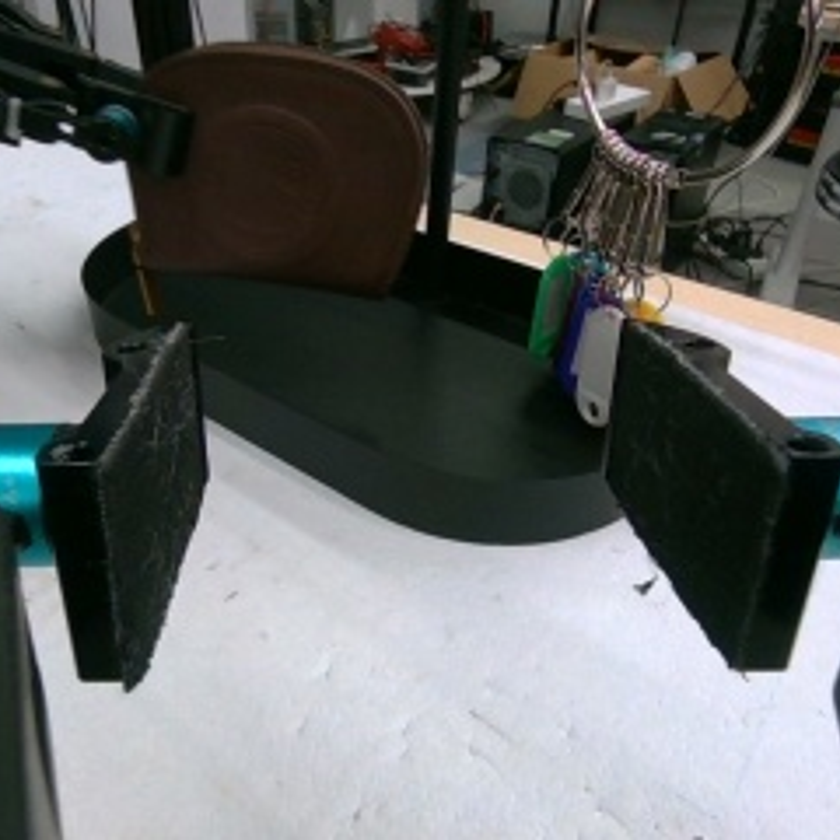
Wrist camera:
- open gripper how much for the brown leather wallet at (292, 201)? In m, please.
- roughly 0.084 metres
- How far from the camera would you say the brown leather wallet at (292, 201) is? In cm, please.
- roughly 27.6 centimetres
